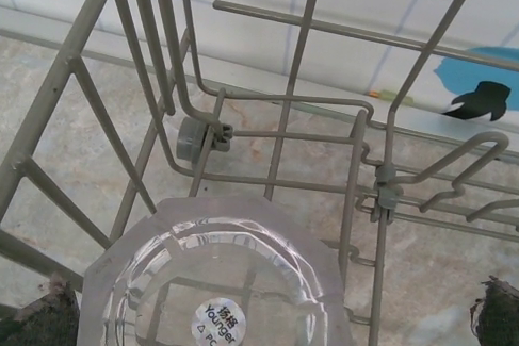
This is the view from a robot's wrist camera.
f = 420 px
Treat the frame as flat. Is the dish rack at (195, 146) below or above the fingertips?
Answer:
The dish rack at (195, 146) appears above the fingertips in the frame.
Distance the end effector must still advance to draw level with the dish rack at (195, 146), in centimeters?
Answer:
16.2 cm ahead.
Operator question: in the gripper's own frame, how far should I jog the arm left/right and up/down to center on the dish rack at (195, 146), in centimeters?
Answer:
It's 5.1 cm to the left and 3.5 cm down in the gripper's frame.
